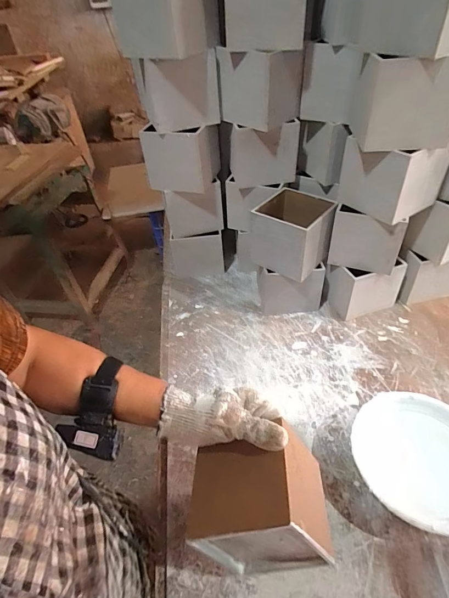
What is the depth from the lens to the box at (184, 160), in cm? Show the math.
Edges: (143, 158), (220, 158)
Real size parallel to the image plane ≈ 14.6 cm
Apparent size = 220 - 143 = 77 px
Focal length ≈ 350 px
Depth = focal length * real size / apparent size = 350 * 14.6 / 77 = 66.4 cm
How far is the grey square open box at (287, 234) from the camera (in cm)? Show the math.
Edges: (302, 192), (277, 274)
Real size parallel to the image plane ≈ 15.5 cm
Apparent size = sqrt((302 - 277)^2 + (274 - 192)^2) = 86 px
Depth = focal length * real size / apparent size = 350 * 15.5 / 86 = 63.1 cm
